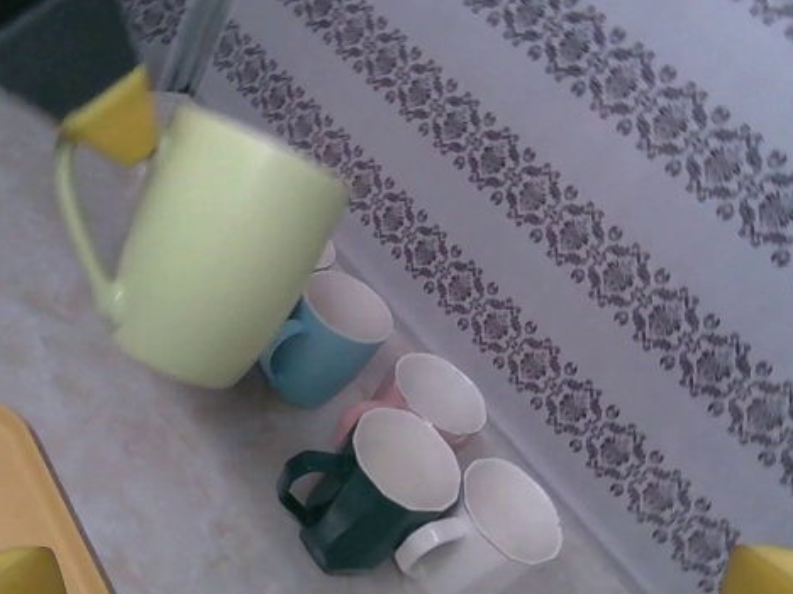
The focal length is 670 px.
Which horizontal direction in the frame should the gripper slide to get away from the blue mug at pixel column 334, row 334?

right

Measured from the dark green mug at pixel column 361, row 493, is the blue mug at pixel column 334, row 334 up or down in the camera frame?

up

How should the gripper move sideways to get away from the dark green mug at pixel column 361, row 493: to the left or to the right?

right

